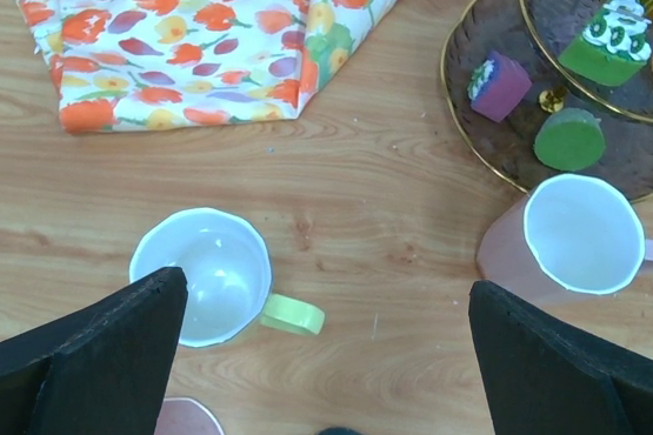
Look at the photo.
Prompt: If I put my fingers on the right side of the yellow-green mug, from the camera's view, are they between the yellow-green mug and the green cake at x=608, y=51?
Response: yes

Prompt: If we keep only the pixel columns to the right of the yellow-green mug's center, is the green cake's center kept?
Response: yes

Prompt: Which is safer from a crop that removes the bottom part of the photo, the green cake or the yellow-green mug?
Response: the green cake

